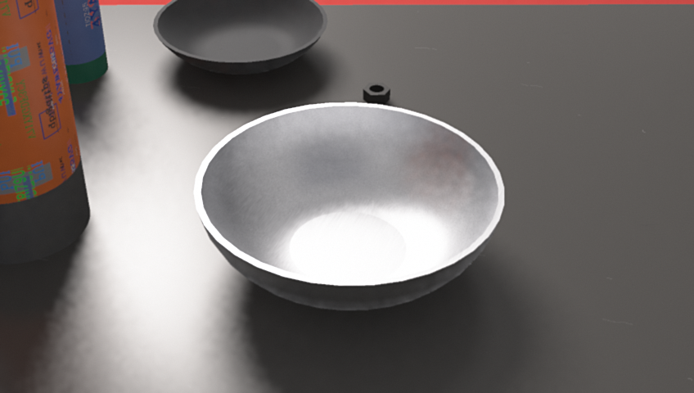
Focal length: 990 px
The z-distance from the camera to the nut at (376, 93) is 66.3 centimetres.
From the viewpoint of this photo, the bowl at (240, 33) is 74.0 centimetres away.
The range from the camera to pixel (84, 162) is 60.8 centimetres.
